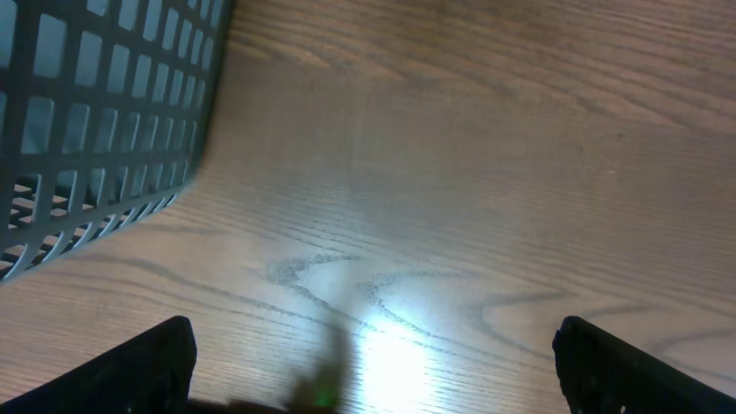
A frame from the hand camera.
point 29,28 z-depth (inches): 5.8
viewer distance to point 683,384 (inches): 2.4
distance between point 236,267 and point 197,372 (inches): 5.3
range to point 197,372 (inches): 16.5
point 376,359 camera depth (inches): 16.0
